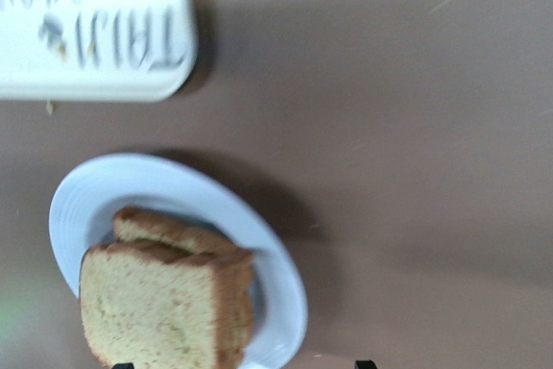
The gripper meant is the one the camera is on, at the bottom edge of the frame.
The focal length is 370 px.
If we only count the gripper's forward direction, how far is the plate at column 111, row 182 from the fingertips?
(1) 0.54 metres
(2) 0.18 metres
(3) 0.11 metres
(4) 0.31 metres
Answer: 3
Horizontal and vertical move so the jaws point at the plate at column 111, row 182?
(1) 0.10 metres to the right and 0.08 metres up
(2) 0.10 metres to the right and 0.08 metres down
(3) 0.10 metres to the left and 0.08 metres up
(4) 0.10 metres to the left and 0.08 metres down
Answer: 3
